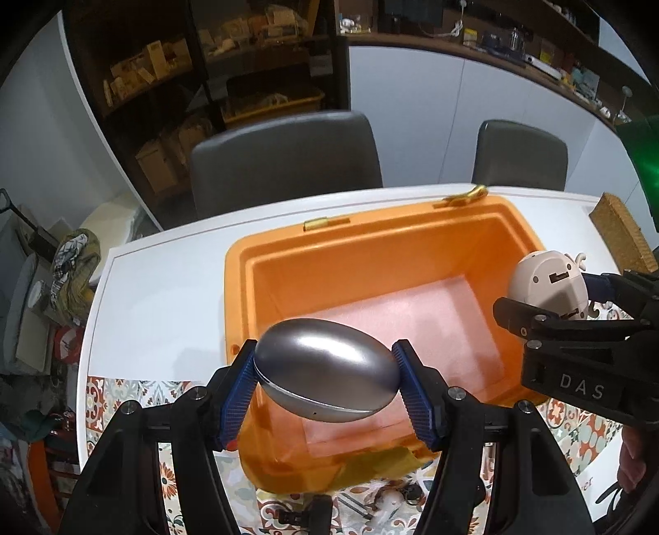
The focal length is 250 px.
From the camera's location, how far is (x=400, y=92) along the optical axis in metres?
0.596

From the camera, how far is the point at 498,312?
0.132 meters

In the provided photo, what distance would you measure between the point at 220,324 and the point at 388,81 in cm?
76.3

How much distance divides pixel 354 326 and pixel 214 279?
22.4 centimetres

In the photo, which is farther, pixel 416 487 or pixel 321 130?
pixel 321 130

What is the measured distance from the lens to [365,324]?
29.9cm

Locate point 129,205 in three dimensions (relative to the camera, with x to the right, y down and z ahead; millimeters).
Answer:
(-978, -373, 939)

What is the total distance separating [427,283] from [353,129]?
32.0 centimetres

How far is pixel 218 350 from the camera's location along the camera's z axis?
0.997 feet

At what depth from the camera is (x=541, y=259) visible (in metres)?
0.114

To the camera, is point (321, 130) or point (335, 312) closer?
point (335, 312)

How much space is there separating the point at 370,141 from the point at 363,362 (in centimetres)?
47.1

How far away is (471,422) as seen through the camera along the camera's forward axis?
0.056 m

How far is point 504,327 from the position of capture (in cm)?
12.7

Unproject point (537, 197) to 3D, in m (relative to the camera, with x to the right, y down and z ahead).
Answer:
(0.507, -0.199, 0.427)

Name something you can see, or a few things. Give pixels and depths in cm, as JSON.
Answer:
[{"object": "open orange box", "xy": [370, 246], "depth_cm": 22.4}, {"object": "silver egg-shaped case", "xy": [325, 375], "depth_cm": 8.7}]

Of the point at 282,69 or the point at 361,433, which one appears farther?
the point at 282,69

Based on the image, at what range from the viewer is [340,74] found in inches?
22.79
